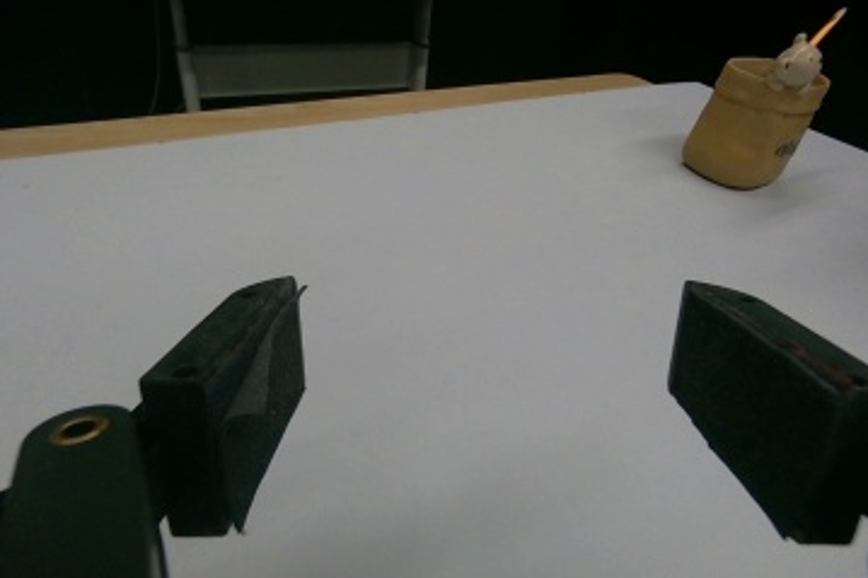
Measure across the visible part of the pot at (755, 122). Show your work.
Actual span ≈ 7.1 cm
Opposite edges: (723, 67), (813, 114)
Apparent span = √((813 − 723)² + (114 − 67)²) = 102 px
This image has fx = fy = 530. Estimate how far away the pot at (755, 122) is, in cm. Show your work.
Distance = focal length × actual span ÷ apparent span = 530 × 7.1 ÷ 102 = 36.9 cm
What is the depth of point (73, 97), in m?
1.403
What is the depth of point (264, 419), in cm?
8.0
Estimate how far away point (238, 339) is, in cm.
7.4
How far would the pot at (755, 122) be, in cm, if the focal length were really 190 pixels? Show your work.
Distance = focal length × actual span ÷ apparent span = 190 × 7.1 ÷ 102 = 13.2 cm
